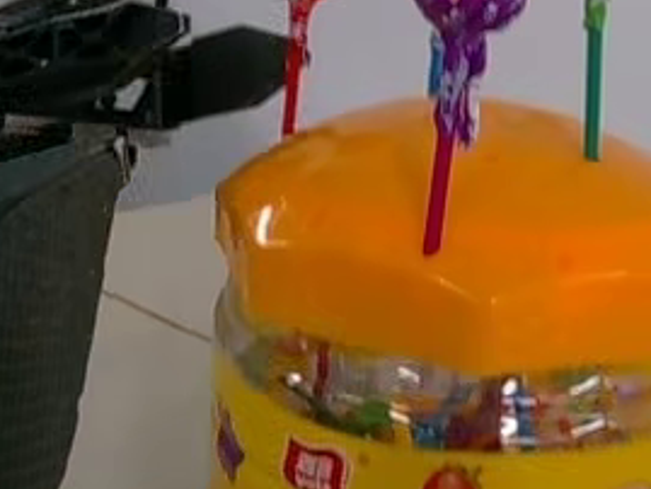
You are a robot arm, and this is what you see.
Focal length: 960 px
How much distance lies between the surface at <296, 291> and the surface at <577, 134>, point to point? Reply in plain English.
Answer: The distance from the surface at <296, 291> to the surface at <577, 134> is 8.8 cm.
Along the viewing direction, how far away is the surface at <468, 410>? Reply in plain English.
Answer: Seen from the camera, the surface at <468, 410> lies at a depth of 21.4 cm.
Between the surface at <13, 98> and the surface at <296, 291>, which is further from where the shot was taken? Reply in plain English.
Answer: Out of the surface at <296, 291> and the surface at <13, 98>, the one further from the camera is the surface at <13, 98>.
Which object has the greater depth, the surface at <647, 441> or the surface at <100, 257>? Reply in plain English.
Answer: Of the surface at <647, 441> and the surface at <100, 257>, the more remote from the camera is the surface at <647, 441>.
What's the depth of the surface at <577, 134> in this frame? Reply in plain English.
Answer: The range from the camera to the surface at <577, 134> is 25.2 cm.
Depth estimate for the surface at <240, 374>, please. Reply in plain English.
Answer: The surface at <240, 374> appears at a camera distance of 24.5 cm.
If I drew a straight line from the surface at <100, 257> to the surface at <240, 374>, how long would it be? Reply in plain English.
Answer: The segment joining the surface at <100, 257> and the surface at <240, 374> has a length of 14.9 cm.
